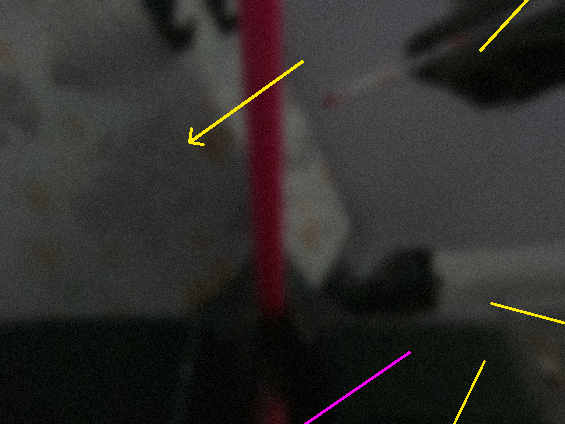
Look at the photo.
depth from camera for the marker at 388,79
6.6in.
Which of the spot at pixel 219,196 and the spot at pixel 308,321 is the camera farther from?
The spot at pixel 219,196.
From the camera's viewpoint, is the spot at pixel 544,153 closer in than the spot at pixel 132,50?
Nope.
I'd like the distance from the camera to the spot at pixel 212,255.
12.6in.
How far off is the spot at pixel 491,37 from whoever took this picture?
6.3in.
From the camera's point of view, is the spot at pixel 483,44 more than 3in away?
Yep.
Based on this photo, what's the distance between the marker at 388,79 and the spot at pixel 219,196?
8.9in.
